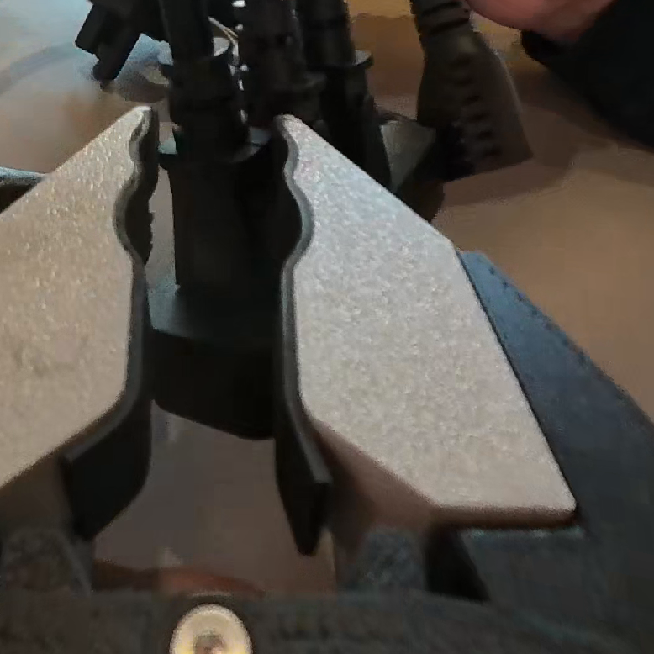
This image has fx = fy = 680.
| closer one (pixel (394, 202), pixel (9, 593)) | pixel (9, 593) |
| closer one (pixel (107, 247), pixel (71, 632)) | pixel (71, 632) |
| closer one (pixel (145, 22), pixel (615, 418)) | pixel (615, 418) |
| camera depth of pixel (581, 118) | 36.7cm |
